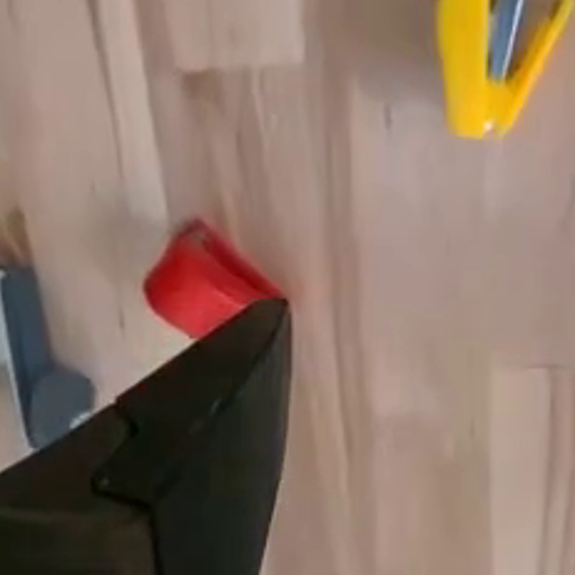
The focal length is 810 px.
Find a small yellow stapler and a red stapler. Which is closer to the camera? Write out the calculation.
Small yellow stapler: pixel (499, 48), depth: about 18.7 cm
Red stapler: pixel (207, 275), depth: about 21.4 cm
Compare the depths: 18.7 < 21.4
Answer: small yellow stapler
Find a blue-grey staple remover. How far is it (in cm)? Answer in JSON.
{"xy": [31, 334], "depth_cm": 23.8}
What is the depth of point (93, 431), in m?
0.07
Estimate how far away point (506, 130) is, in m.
0.21
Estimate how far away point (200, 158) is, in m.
0.22
